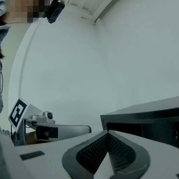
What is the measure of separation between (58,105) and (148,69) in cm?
77.9

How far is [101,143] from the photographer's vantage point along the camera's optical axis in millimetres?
82

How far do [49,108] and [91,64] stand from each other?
571 mm

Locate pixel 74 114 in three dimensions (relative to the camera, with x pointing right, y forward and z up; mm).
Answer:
(-122, 569, -201)

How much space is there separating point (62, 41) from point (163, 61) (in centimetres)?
95.3

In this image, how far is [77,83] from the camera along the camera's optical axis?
2.154 feet

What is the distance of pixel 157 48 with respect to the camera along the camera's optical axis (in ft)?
1.253

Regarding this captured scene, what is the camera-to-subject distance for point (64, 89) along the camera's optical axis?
597 mm

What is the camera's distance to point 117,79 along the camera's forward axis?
2.485 feet

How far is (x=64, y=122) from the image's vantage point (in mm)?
523

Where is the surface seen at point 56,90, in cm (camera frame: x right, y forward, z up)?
(-25.7, 57.1, -0.3)

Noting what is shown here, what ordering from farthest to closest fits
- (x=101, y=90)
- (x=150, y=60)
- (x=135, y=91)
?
(x=101, y=90), (x=135, y=91), (x=150, y=60)

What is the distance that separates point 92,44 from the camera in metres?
0.883

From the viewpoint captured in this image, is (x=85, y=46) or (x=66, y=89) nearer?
(x=66, y=89)

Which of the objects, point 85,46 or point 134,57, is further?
point 85,46

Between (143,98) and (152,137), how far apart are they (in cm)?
33.3

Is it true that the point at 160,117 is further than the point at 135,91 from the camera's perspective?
No

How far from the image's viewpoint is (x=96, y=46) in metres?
0.898

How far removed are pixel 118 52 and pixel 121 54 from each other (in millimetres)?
58

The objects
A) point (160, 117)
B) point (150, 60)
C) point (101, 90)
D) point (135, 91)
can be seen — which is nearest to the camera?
point (160, 117)

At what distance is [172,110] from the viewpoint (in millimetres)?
83

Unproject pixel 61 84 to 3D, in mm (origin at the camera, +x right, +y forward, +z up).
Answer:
(-231, 596, 38)

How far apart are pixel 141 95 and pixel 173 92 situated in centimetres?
27.2
